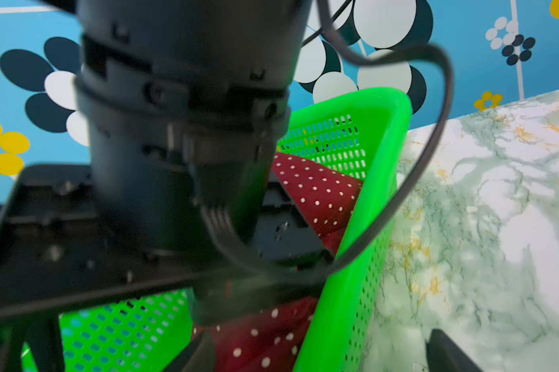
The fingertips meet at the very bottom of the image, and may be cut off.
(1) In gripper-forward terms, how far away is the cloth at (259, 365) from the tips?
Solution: 0.022m
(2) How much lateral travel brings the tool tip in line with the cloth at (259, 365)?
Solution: 0.028m to the left
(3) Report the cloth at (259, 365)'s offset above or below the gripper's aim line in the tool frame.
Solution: 0.046m down
